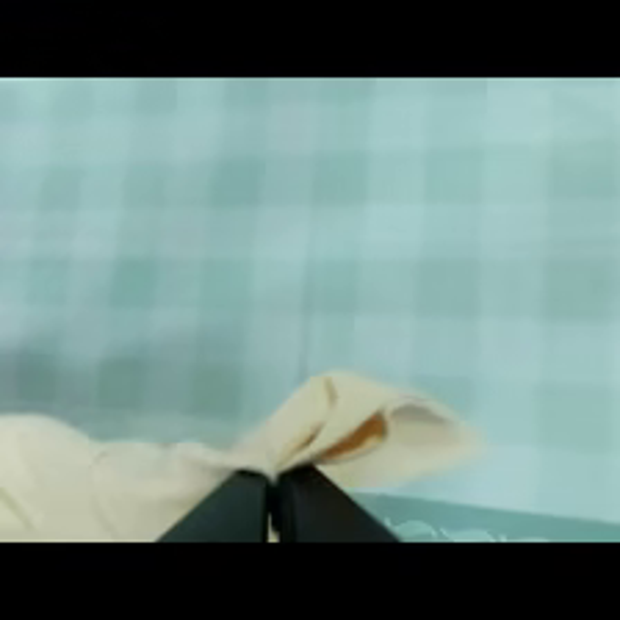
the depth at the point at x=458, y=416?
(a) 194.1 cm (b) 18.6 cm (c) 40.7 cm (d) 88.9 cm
c
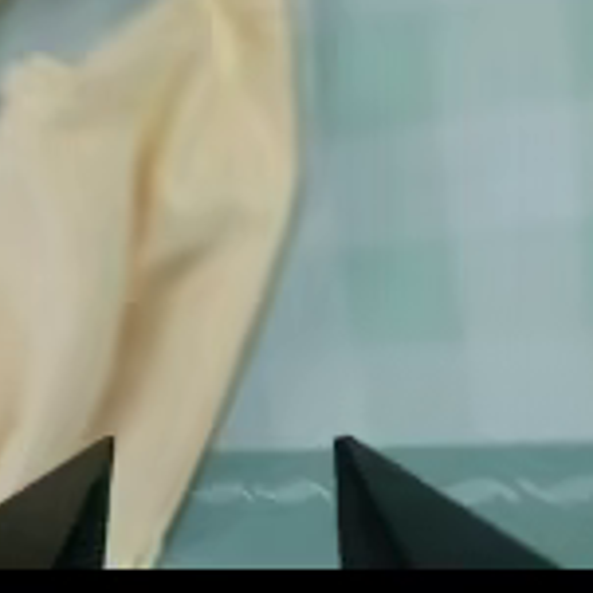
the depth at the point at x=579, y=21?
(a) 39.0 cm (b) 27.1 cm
b
